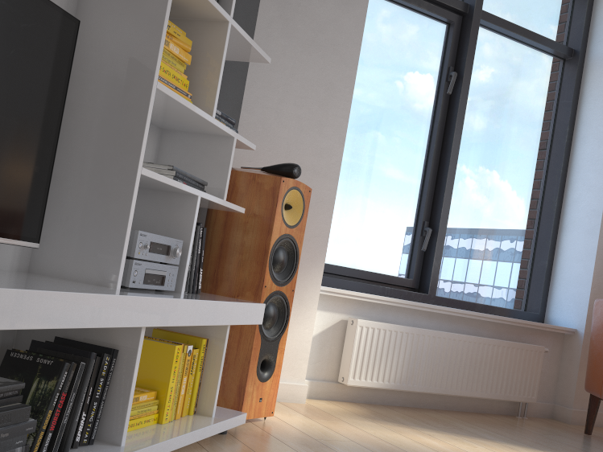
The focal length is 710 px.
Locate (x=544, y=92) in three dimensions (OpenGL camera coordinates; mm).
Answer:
(1677, 917, -4956)

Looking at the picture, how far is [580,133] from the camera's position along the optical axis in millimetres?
4856

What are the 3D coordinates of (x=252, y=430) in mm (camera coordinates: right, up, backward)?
(-192, -799, -2757)

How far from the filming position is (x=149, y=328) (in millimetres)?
2615

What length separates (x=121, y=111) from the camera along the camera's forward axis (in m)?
2.06

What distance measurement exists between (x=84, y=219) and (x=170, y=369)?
571 millimetres

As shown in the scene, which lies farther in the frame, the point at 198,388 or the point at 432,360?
the point at 432,360

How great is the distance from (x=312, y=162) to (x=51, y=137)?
1.84m

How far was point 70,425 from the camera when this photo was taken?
1.78m

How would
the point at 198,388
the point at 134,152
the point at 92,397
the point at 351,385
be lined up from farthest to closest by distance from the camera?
the point at 351,385
the point at 198,388
the point at 134,152
the point at 92,397

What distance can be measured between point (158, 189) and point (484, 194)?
9.41 ft

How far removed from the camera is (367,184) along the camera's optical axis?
4.30 m

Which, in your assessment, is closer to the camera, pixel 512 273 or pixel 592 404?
pixel 592 404

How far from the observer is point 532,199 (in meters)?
4.92

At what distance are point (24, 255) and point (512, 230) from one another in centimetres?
356

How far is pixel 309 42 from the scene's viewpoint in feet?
11.8

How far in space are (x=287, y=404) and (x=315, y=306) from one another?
20.0 inches

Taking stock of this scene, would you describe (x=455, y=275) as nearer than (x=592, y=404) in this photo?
No

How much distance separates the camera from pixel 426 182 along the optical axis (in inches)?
176

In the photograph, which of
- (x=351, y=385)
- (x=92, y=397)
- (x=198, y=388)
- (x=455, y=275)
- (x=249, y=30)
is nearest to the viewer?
(x=92, y=397)

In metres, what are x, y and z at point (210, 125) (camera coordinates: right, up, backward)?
(-0.31, 0.34, -2.46)

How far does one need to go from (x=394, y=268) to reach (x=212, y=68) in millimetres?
2281

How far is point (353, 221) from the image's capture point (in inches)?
168
